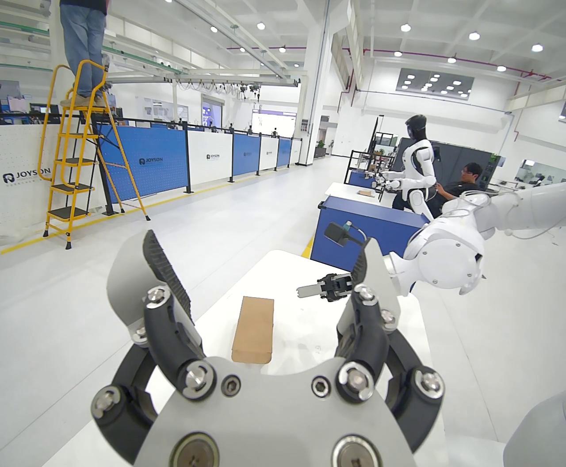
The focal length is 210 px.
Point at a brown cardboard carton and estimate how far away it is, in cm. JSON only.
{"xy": [252, 346], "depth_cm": 42.7}
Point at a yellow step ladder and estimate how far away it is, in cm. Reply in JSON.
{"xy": [67, 214], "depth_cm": 195.5}
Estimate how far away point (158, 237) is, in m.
2.269
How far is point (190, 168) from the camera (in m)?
3.742
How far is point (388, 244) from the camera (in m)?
1.166
